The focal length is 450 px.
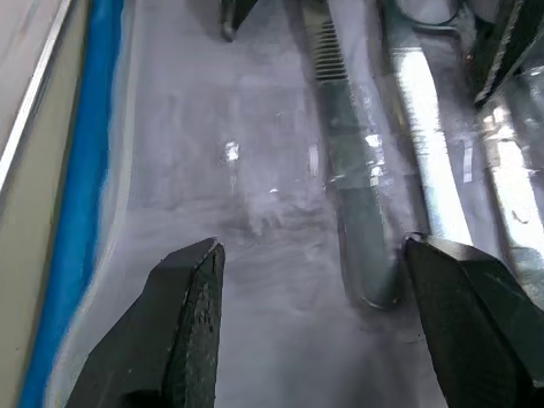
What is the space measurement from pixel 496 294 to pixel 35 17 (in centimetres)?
15.9

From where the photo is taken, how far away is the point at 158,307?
6.9 cm

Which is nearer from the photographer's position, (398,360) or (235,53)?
(398,360)

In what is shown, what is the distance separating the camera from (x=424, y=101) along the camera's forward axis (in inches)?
4.86

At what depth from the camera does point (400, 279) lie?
10.1cm

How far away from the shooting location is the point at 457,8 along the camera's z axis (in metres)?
0.140

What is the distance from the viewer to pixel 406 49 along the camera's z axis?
0.131 meters

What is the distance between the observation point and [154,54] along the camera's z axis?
0.447 ft

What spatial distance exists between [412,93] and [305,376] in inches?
3.15

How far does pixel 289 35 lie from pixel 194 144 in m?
0.046

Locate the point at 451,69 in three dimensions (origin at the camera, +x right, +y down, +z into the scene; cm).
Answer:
(5.1, -3.9, 12.9)

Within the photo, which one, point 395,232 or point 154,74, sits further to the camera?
point 154,74

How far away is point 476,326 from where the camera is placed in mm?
67

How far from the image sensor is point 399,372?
0.303 ft

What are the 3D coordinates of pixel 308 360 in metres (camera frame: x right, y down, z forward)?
(0.008, 0.032, 0.093)

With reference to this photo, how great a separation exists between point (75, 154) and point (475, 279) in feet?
0.318

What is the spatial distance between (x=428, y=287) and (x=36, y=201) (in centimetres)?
10.1

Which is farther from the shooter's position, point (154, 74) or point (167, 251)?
point (154, 74)

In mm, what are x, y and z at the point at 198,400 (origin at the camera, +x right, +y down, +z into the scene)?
(-11, 30, 70)

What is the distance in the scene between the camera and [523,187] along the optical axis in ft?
0.372
